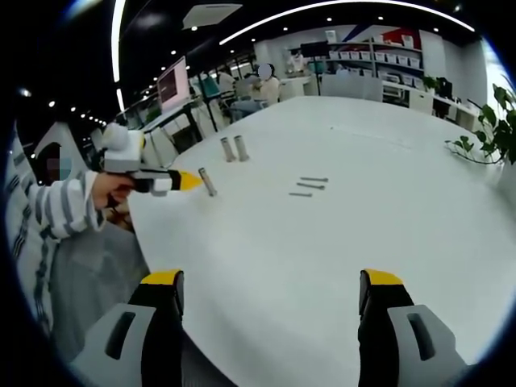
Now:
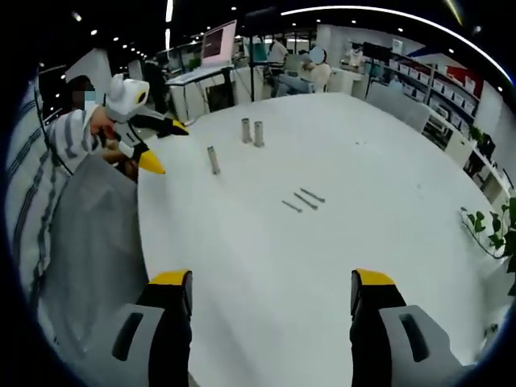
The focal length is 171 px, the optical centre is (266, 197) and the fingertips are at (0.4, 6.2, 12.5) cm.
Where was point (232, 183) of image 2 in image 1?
[232, 197]
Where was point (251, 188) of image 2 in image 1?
[253, 194]
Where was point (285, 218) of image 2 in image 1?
[297, 206]
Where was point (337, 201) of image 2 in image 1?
[338, 177]
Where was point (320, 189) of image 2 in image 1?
[318, 172]
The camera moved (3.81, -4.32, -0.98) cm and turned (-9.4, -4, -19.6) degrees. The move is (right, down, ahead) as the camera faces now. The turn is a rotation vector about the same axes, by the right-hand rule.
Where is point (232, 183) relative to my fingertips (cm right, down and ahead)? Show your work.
Same point in image 1: (232, 197)
Lens distortion: small
Corrected for the turn = (232, 197) rotated by (9.4, 4, 19.6) degrees = (250, 160)
Disparity in y = 160 - 183 = -23 px
Pixels from centre = 160 - 197 = -37 px
Depth = (focal length * move down - pixels from centre * move ahead) / disparity = (171 * (-4.32) - (-37) * (-0.98)) / (-23) = (-738.72 - 36.26) / (-23) = -774.98 / (-23) = 33.7 cm
Right of the camera = (x - centre x) * depth / focal length = (232 - 266) * 33.7 / 171 = -6.7 cm
Down from the camera = (y - centre y) * depth / focal length = (183 - 197) * 33.7 / 171 = -2.8 cm
Offset = (right, down, depth) - fingertips = (-6.7, -2.8, 33.7) - (0.4, 6.2, 12.5) = (-7.1, -9.0, 21.2) cm
Between the fingers? no
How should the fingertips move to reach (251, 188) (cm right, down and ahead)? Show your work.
Same point in image 1: (253, 194)
Lens distortion: small
Corrected for the turn = (253, 194) rotated by (9.4, 4, 19.6) degrees = (271, 164)
Disparity in y = 164 - 188 = -24 px
Pixels from centre = 164 - 197 = -33 px
Depth = (focal length * move down - pixels from centre * move ahead) / disparity = (171 * (-4.32) - (-33) * (-0.98)) / (-24) = (-738.72 - 32.34) / (-24) = -771.06 / (-24) = 32.1 cm
Right of the camera = (x - centre x) * depth / focal length = (251 - 266) * 32.1 / 171 = -2.8 cm
Down from the camera = (y - centre y) * depth / focal length = (188 - 197) * 32.1 / 171 = -1.7 cm
Offset = (right, down, depth) - fingertips = (-2.8, -1.7, 32.1) - (0.4, 6.2, 12.5) = (-3.2, -7.9, 19.6) cm
Between the fingers? no
